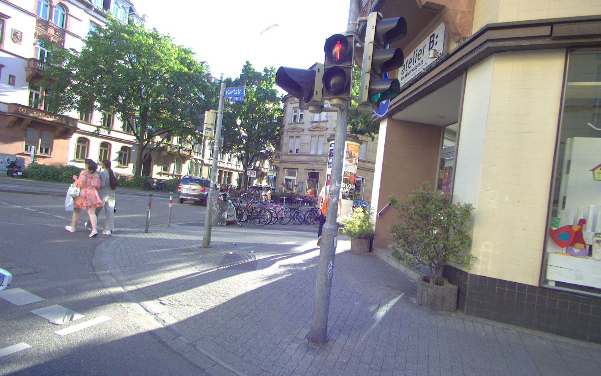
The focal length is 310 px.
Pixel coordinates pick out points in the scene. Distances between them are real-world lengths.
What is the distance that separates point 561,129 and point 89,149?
128 ft

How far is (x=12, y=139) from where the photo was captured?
2653 cm

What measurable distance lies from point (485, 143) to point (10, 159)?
3086 centimetres

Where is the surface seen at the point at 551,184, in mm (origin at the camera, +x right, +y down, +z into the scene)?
(2954, -135, 3651)

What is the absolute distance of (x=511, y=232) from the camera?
12.5 ft

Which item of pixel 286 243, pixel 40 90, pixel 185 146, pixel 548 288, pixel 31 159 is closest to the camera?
pixel 548 288

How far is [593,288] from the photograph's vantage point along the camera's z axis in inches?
137

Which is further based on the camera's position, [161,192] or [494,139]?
[161,192]

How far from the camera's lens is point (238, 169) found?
57.9m

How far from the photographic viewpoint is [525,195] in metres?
3.74

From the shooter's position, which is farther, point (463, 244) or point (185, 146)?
point (185, 146)

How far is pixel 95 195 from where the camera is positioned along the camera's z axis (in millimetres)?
7012

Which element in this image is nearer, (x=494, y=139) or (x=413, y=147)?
(x=494, y=139)

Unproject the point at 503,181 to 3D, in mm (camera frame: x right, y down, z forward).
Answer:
(2504, -173, 3845)

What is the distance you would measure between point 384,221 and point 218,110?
452 cm

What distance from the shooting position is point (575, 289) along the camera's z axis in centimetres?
373

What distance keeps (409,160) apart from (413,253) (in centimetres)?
336

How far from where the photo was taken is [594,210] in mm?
3886

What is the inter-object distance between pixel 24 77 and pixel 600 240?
3755cm

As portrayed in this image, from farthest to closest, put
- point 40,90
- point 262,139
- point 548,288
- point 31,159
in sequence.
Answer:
1. point 262,139
2. point 40,90
3. point 31,159
4. point 548,288

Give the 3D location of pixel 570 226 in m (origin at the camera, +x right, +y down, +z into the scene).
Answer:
(3.46, 0.37, 3.97)

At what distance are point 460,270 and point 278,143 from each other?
4288 centimetres

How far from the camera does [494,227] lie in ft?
12.7
